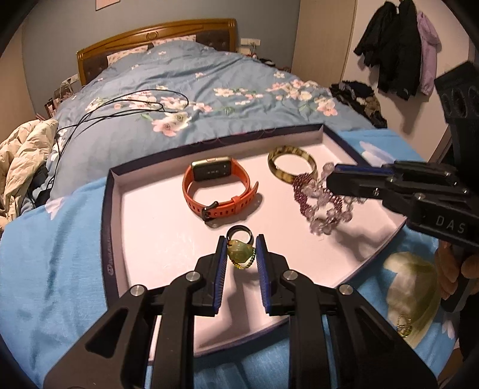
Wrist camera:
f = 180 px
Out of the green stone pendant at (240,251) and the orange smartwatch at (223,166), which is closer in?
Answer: The green stone pendant
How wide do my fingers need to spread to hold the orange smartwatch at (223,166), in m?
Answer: Approximately 0.068m
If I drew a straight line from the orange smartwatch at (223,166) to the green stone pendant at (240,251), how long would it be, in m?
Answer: Approximately 0.099m
